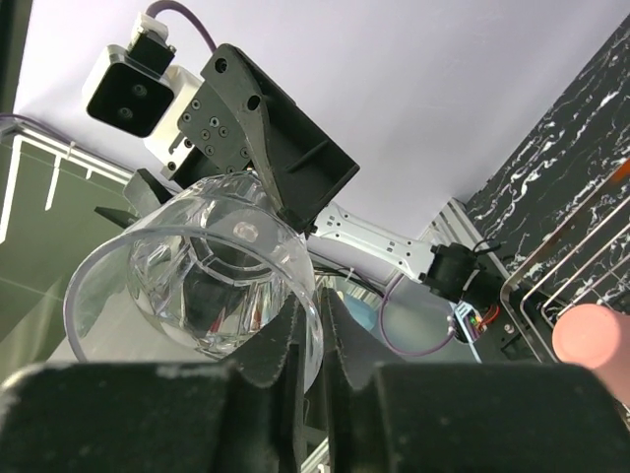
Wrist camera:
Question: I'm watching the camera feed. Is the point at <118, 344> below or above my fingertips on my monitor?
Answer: Below

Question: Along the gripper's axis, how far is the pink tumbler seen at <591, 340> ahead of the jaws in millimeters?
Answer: About 62 mm

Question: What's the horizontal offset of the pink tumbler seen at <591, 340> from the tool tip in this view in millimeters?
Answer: Right 234 mm

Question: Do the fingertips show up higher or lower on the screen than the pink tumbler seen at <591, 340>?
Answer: Higher

